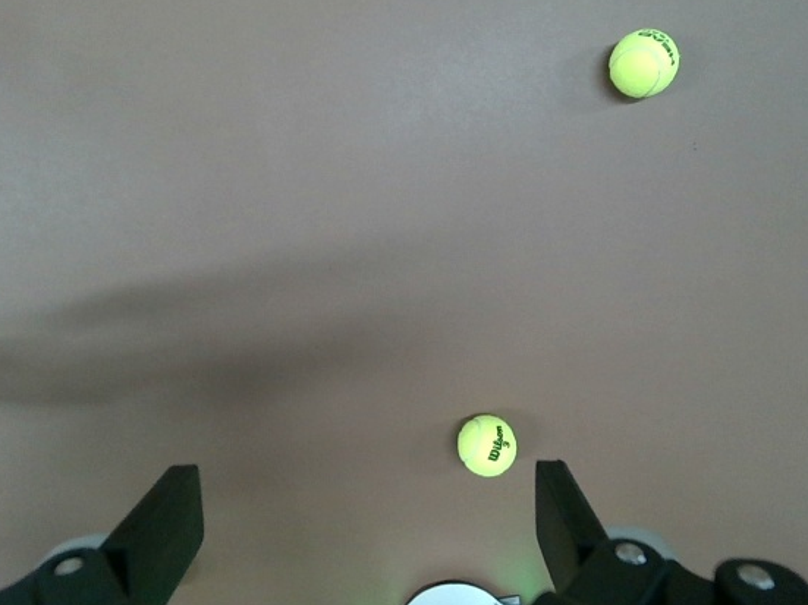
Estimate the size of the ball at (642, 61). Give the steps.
True size ≈ 6.5 cm
Opposite edges: (621, 40), (666, 85)
Size in pixels = √((666 - 621)² + (85 - 40)²) = 64 px
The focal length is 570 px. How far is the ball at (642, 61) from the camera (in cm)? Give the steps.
Depth = focal length × true size / size in pixels = 570 × 6.5 / 64 = 57.9 cm
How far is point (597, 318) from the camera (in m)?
0.668
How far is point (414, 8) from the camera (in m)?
0.598
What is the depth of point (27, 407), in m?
0.687
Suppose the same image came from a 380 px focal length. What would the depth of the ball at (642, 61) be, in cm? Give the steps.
Depth = focal length × true size / size in pixels = 380 × 6.5 / 64 = 38.6 cm
